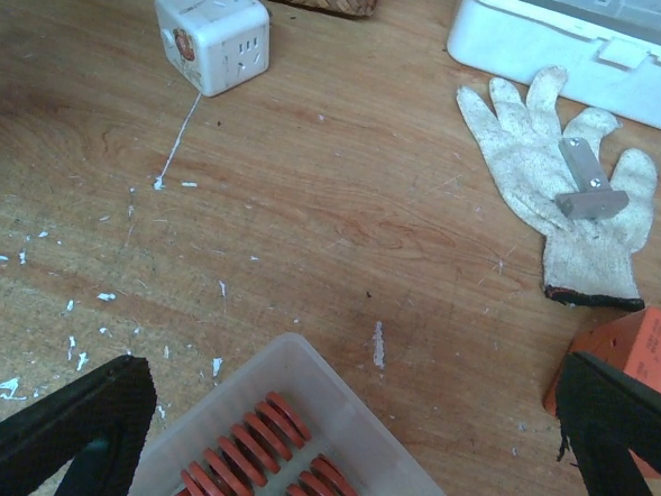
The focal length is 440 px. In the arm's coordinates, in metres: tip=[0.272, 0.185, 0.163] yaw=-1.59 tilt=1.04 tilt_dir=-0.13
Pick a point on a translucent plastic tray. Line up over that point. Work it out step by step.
Translucent plastic tray: pixel (378, 467)
Where the gripper would land: (308, 436)
Offset right in the picture ~ 0.030 m
Offset up in the picture ~ -0.012 m
Picture right, in the arm's axes = (cos(yaw), sin(yaw)) = (cos(-1.59), sin(-1.59)) = (-0.019, -1.000)
Picture up, in the arm's axes = (-sin(yaw), cos(yaw)) = (1.000, -0.019)
Move = offset right * picture right + offset up * picture up = 0.030 * (-0.019, -1.000) + (-0.012) * (1.000, -0.019) = (-0.013, -0.030) m
Goal = tip + move = (0.272, 0.185) + (-0.013, -0.030) = (0.259, 0.155) m
Distance to move = sqrt((-0.013)**2 + (-0.030)**2) = 0.033 m
Lined up before moving (within 0.02 m)? 0.033 >= 0.02, so no
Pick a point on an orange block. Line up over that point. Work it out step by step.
Orange block: pixel (644, 343)
Where the gripper would land: (308, 436)
Offset right in the picture ~ 0.161 m
Offset up in the picture ~ 0.042 m
Picture right, in the arm's axes = (cos(yaw), sin(yaw)) = (cos(-1.59), sin(-1.59)) = (-0.019, -1.000)
Picture up, in the arm's axes = (-sin(yaw), cos(yaw)) = (1.000, -0.019)
Move = offset right * picture right + offset up * picture up = 0.161 * (-0.019, -1.000) + 0.042 * (1.000, -0.019) = (0.039, -0.162) m
Goal = tip + move = (0.272, 0.185) + (0.039, -0.162) = (0.311, 0.023) m
Distance to move = sqrt(0.039**2 + (-0.162)**2) = 0.167 m
Lined up before moving (within 0.02 m)? 0.167 >= 0.02, so no
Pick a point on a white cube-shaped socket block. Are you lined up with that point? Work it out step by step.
White cube-shaped socket block: pixel (213, 24)
Where the gripper would land: (308, 436)
Offset right in the picture ~ -0.081 m
Offset up in the picture ~ 0.241 m
Picture right, in the arm's axes = (cos(yaw), sin(yaw)) = (cos(-1.59), sin(-1.59)) = (-0.019, -1.000)
Picture up, in the arm's axes = (-sin(yaw), cos(yaw)) = (1.000, -0.019)
Move = offset right * picture right + offset up * picture up = -0.081 * (-0.019, -1.000) + 0.241 * (1.000, -0.019) = (0.243, 0.076) m
Goal = tip + move = (0.272, 0.185) + (0.243, 0.076) = (0.515, 0.261) m
Distance to move = sqrt(0.243**2 + 0.076**2) = 0.255 m
Lined up (within 0.02 m)? 0.255 >= 0.02, so no
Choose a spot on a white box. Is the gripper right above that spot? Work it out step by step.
White box: pixel (654, 85)
Where the gripper would land: (308, 436)
Offset right in the picture ~ 0.267 m
Offset up in the picture ~ 0.265 m
Picture right, in the arm's axes = (cos(yaw), sin(yaw)) = (cos(-1.59), sin(-1.59)) = (-0.019, -1.000)
Picture up, in the arm's axes = (-sin(yaw), cos(yaw)) = (1.000, -0.019)
Move = offset right * picture right + offset up * picture up = 0.267 * (-0.019, -1.000) + 0.265 * (1.000, -0.019) = (0.260, -0.272) m
Goal = tip + move = (0.272, 0.185) + (0.260, -0.272) = (0.532, -0.087) m
Distance to move = sqrt(0.260**2 + (-0.272)**2) = 0.376 m
Lined up (within 0.02 m)? 0.376 >= 0.02, so no
